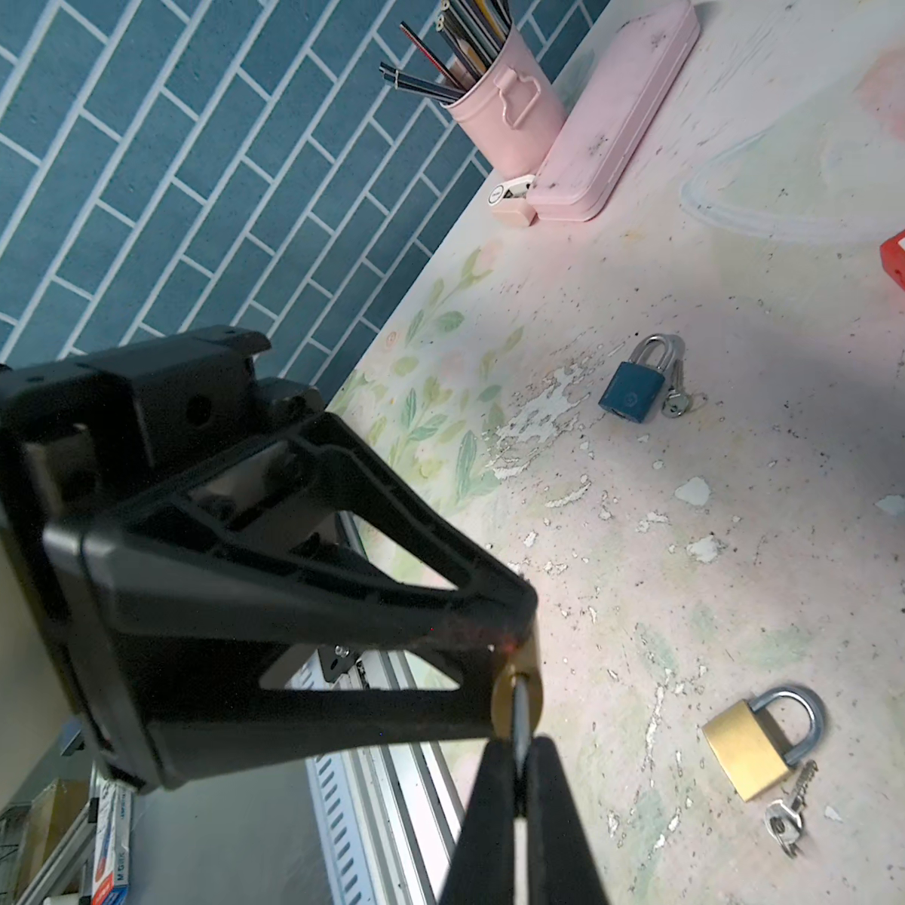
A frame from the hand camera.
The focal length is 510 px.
To drag a selection box from the center of the small blue padlock at (639, 381) to the center of the small brass padlock at (745, 752) in top-origin pixel coordinates, would the y displacement be positive or negative? Positive.
With two side-by-side cameras at this spot, which would have the smaller pixel offset between views: the small brass padlock at (745, 752) or the small blue padlock at (639, 381)? The small blue padlock.
If the photo were rotated 90 degrees clockwise, which would be further left: the small blue padlock at (639, 381) or the small brass padlock at (745, 752)? The small brass padlock.
